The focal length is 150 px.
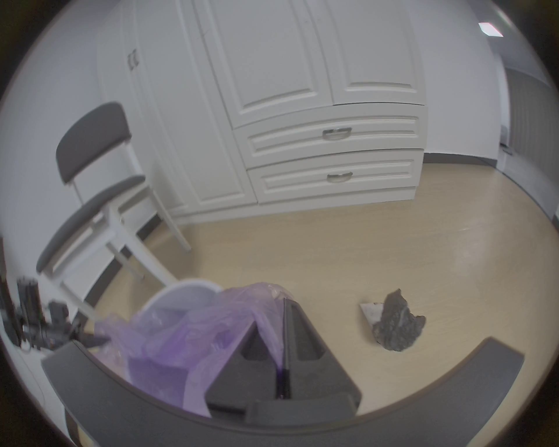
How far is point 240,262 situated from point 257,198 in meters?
0.324

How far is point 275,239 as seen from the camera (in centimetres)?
63.5

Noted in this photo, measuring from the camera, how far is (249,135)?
1.790ft

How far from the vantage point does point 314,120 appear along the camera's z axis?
0.480 metres

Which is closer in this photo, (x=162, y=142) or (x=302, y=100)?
(x=302, y=100)

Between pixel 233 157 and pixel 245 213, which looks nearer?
pixel 233 157

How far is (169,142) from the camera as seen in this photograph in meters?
0.586

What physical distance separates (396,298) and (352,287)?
19.4 centimetres

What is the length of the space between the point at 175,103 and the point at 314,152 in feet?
2.134

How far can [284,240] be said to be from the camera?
619 mm

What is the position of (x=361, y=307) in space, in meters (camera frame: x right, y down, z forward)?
(0.210, 0.214, 0.327)

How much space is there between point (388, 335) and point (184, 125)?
949mm

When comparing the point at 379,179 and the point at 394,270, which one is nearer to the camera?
the point at 394,270

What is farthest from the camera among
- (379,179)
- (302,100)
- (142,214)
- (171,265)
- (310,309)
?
(142,214)

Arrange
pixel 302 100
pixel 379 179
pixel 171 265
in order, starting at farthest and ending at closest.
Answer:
1. pixel 171 265
2. pixel 379 179
3. pixel 302 100

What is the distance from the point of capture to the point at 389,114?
406 millimetres

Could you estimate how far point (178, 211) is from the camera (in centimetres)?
87.8

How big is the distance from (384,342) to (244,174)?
2.406 feet

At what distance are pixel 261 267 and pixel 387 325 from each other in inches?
16.46

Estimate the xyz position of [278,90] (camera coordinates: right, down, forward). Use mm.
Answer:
(-3, -475, 432)

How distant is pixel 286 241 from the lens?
61.3 centimetres

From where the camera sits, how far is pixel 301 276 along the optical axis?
0.466 meters

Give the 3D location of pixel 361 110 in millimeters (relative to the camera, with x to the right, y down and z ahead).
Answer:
(295, -410, 425)
